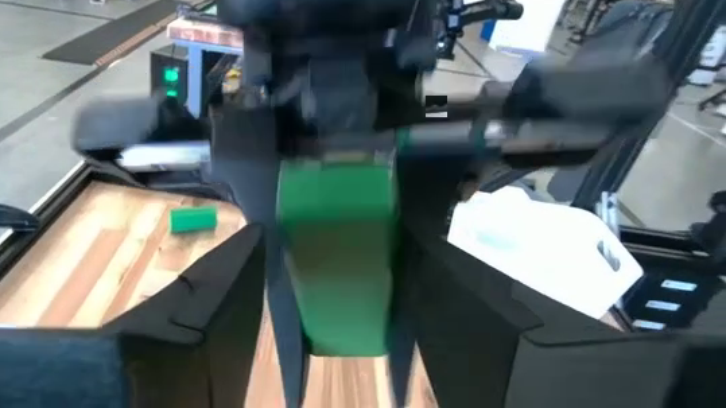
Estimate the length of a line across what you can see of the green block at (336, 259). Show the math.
True span ≈ 2.5 cm
Opposite edges: (287, 259), (391, 259)
Span in the image = 391 − 287 = 104 px
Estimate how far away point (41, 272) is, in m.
0.482
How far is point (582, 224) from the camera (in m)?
0.593
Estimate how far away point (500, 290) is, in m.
0.072
